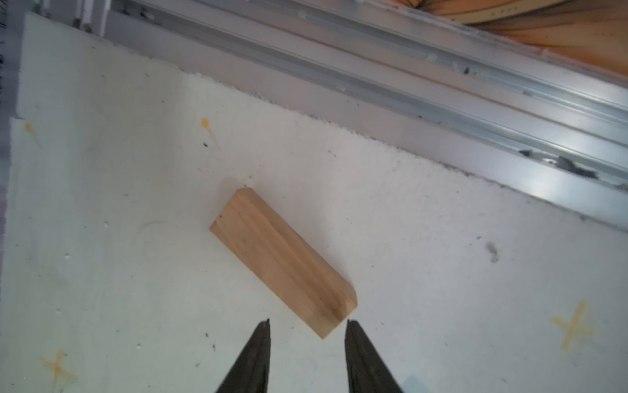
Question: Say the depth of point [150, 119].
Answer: 12.0 cm.

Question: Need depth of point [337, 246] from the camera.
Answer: 11.5 cm.

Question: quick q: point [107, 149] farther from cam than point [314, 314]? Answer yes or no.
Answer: Yes.

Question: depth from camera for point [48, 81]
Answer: 12.6 cm.

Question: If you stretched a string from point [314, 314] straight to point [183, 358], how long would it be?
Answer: 9.8 cm.

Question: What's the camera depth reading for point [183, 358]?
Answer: 13.8 cm.

